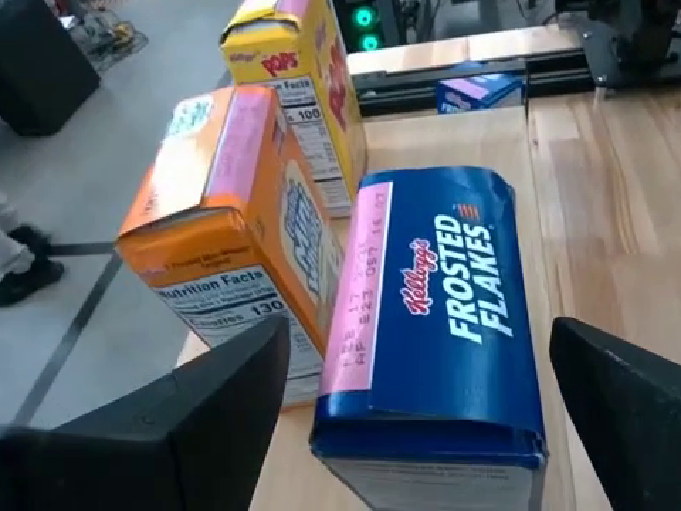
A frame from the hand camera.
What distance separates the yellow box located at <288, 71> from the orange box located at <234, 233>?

0.117 m.

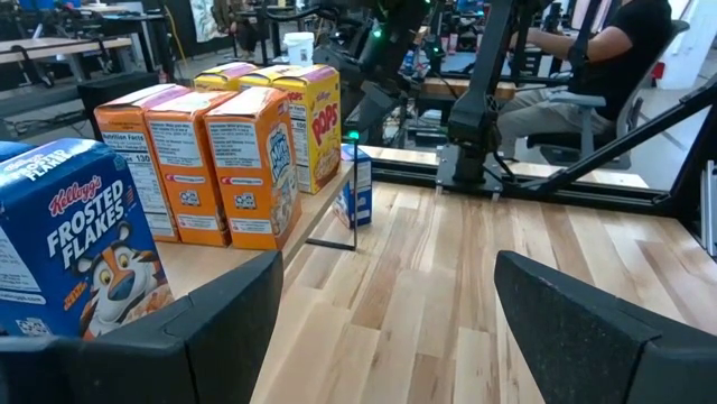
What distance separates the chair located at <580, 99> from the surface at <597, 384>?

1.653 m.

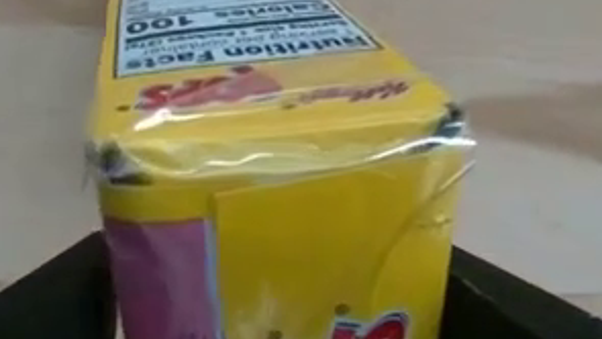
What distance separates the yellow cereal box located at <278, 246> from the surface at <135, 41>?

0.048 m.

